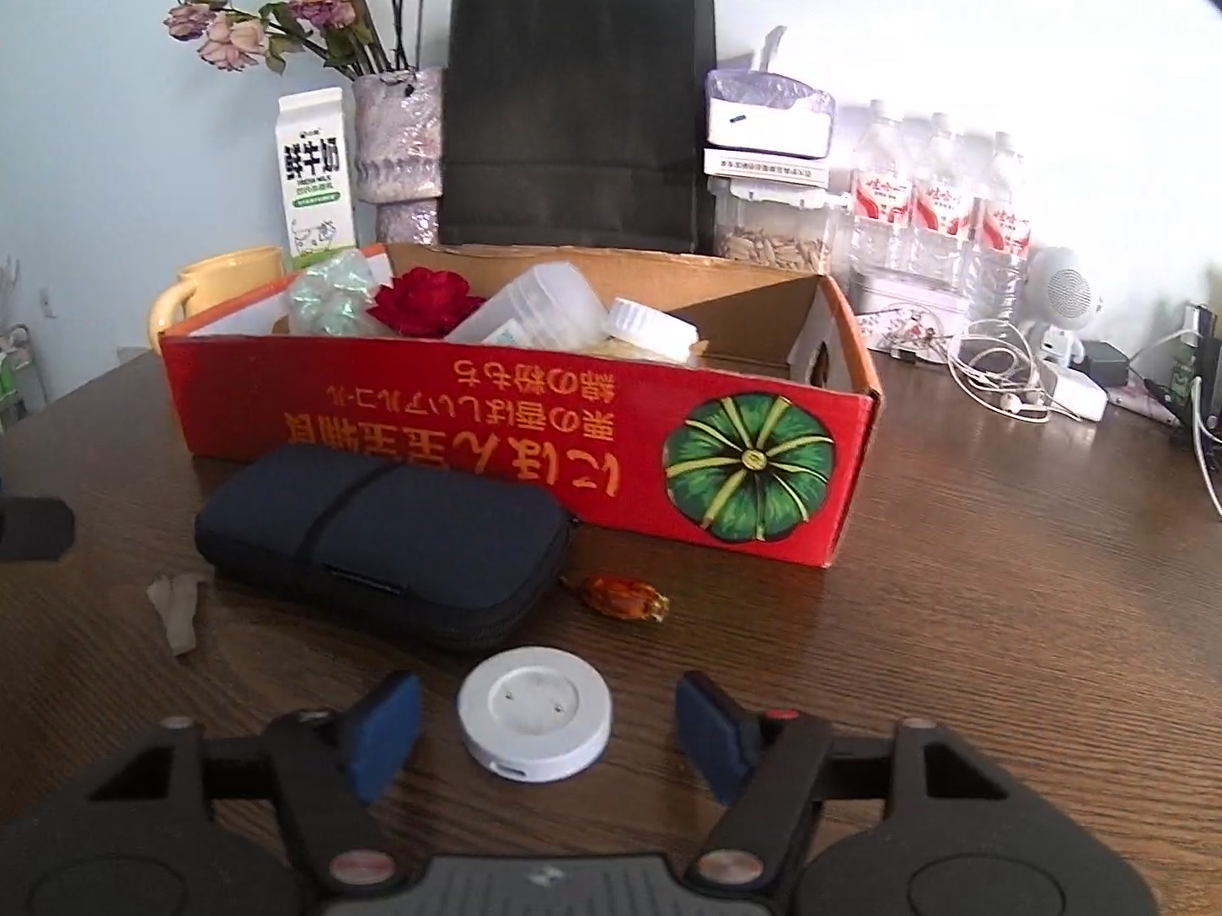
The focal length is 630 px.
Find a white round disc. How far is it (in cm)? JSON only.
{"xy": [536, 709], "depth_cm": 16.0}
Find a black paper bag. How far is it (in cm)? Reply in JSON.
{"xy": [573, 85], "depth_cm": 45.9}
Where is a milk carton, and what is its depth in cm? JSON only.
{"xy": [311, 126], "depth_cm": 51.0}
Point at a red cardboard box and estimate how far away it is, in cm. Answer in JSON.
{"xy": [737, 454], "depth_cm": 20.4}
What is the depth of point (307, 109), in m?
0.509
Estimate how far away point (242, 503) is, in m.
0.212
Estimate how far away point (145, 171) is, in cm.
81.6
